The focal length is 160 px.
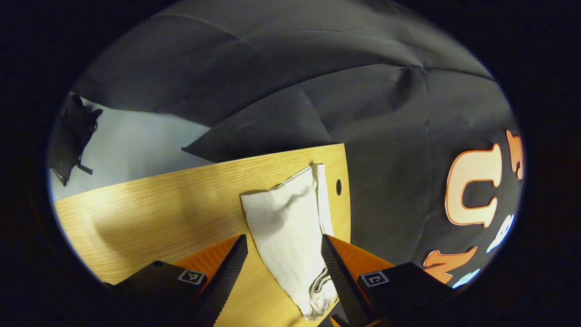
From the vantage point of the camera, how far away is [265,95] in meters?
0.47

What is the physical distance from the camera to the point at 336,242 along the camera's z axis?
0.12 m

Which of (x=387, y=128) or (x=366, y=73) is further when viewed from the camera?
(x=387, y=128)

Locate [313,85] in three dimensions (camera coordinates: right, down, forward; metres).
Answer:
(0.072, -0.270, 0.427)

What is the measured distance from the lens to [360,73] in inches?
14.16

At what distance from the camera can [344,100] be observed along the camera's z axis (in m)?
0.46

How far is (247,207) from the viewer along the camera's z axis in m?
0.18

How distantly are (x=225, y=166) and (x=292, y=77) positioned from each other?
0.37 m

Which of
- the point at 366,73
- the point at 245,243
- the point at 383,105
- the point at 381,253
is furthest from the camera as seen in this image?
the point at 381,253

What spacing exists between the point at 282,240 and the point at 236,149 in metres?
0.57

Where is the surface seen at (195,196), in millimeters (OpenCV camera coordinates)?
(-91, 34, 128)

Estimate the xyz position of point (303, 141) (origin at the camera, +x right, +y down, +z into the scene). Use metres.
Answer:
(0.053, -0.099, 0.623)

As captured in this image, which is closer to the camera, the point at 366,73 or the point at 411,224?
the point at 366,73

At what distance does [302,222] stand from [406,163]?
18.31 inches

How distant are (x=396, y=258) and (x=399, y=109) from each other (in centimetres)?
71.3

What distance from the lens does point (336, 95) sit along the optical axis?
1.491 feet

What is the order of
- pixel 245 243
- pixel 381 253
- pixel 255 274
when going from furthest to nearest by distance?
pixel 381 253
pixel 255 274
pixel 245 243

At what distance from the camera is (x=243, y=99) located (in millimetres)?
476

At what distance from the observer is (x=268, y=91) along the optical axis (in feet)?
1.47

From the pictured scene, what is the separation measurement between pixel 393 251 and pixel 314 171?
2.025ft

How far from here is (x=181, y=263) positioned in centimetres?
6.7

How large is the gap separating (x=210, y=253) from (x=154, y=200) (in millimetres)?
68

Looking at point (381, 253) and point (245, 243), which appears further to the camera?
point (381, 253)
